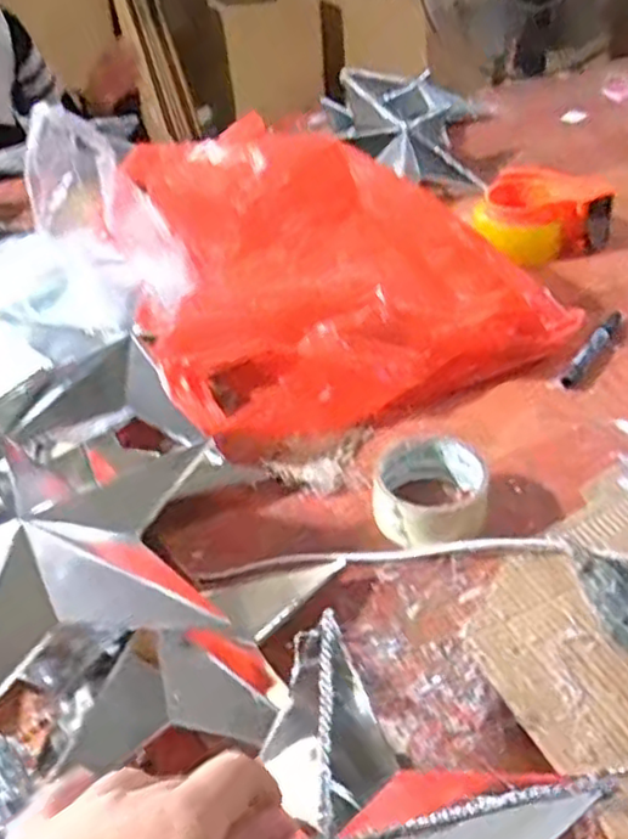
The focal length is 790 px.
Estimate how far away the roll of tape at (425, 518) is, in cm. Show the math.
Opposite edges: (371, 491), (489, 491)
Actual span across the view ~ 8.9 cm
Apparent span = 489 - 371 = 118 px
Distance = focal length * actual span / apparent span = 790 * 8.9 / 118 = 59.6 cm
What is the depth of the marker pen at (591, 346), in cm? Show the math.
Opposite edges: (623, 317), (561, 386)
Actual span across the view ~ 8.8 cm
Apparent span = sqrt((623 - 561)**2 + (386 - 317)**2) = 93 px
Distance = focal length * actual span / apparent span = 790 * 8.8 / 93 = 74.8 cm
